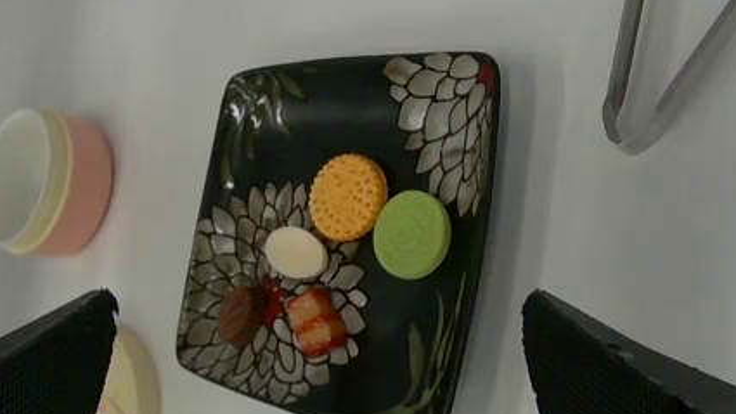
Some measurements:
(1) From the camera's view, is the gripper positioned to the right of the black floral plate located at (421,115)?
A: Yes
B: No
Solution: B
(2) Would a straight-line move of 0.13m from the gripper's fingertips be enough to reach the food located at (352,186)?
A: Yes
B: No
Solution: B
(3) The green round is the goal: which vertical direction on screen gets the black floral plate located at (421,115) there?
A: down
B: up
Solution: A
